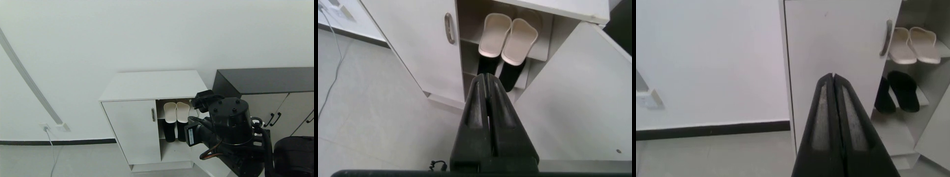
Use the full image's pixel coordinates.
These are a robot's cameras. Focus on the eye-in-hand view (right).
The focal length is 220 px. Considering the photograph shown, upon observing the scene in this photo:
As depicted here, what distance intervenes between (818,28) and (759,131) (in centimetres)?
78.9

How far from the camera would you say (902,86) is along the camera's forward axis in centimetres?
82.7

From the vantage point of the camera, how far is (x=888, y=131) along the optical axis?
37.55 inches

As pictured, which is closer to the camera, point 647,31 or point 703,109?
point 647,31

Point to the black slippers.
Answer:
[908,92]

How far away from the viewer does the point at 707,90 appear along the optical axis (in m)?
0.980

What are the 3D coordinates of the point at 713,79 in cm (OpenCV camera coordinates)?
(-31.7, -3.7, 94.1)

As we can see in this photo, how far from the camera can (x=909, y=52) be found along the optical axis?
0.613 meters

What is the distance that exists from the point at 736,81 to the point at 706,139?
1.304ft

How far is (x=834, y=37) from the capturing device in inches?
19.29

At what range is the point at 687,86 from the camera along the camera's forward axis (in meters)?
0.967

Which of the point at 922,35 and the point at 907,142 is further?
the point at 907,142

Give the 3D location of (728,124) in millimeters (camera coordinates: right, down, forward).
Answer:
(-312, 176, 1124)

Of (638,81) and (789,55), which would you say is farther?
(638,81)

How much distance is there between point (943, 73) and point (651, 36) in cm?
98.7

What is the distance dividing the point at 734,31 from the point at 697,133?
0.608 m

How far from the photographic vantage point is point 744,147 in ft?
3.624

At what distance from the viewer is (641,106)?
40.29 inches
